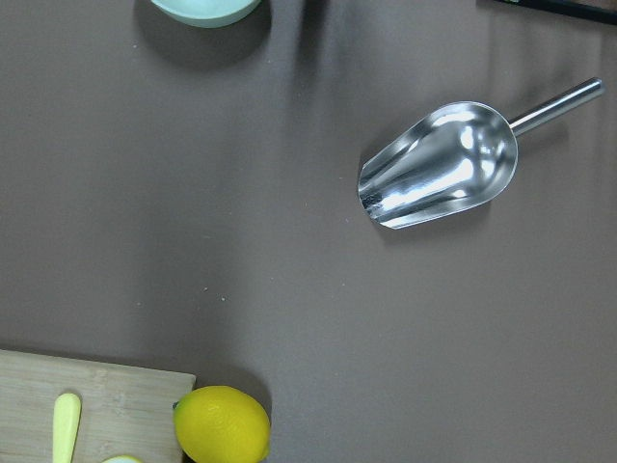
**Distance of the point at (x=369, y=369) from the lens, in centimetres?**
Around 43.4 centimetres

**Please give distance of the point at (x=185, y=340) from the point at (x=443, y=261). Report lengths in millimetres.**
Around 263 millimetres

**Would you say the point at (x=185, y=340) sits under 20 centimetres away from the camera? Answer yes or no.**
No

